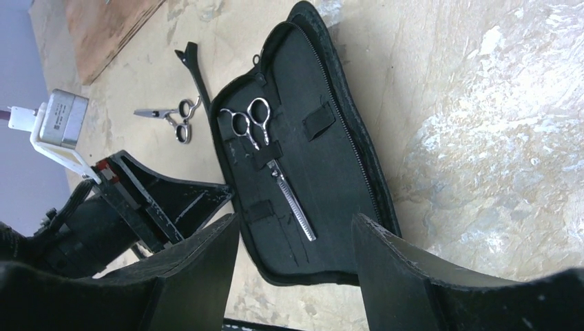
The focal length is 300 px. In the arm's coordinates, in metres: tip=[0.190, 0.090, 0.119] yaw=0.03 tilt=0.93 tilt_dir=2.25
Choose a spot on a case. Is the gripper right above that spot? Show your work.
Case: at (321, 148)
Spot straight below the gripper: (369, 195)
Offset right in the picture ~ -0.047 m
Offset up in the picture ~ 0.031 m
Picture right, in the arm's axes = (cos(yaw), sin(yaw)) = (cos(0.03), sin(0.03)) = (1.000, 0.030)
Picture up, in the arm's axes = (-sin(yaw), cos(yaw)) = (-0.030, 1.000)
Move = offset right * picture right + offset up * picture up = -0.047 * (1.000, 0.030) + 0.031 * (-0.030, 1.000) = (-0.048, 0.030) m
New position = tip + move = (0.190, 0.090) + (-0.048, 0.030) = (0.142, 0.120) m
Length of the move = sqrt((-0.048)**2 + 0.030**2) = 0.057 m
Lined up (within 0.02 m)? 0.057 >= 0.02, so no
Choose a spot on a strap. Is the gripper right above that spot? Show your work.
Strap: at (189, 58)
Spot straight below the gripper: (369, 195)
Offset right in the picture ~ -0.230 m
Offset up in the picture ~ 0.131 m
Picture right, in the arm's axes = (cos(yaw), sin(yaw)) = (cos(0.03), sin(0.03)) = (1.000, 0.030)
Picture up, in the arm's axes = (-sin(yaw), cos(yaw)) = (-0.030, 1.000)
Move = offset right * picture right + offset up * picture up = -0.230 * (1.000, 0.030) + 0.131 * (-0.030, 1.000) = (-0.234, 0.124) m
New position = tip + move = (0.190, 0.090) + (-0.234, 0.124) = (-0.044, 0.214) m
Length of the move = sqrt((-0.234)**2 + 0.124**2) = 0.265 m
Lined up (within 0.02 m)? 0.265 >= 0.02, so no
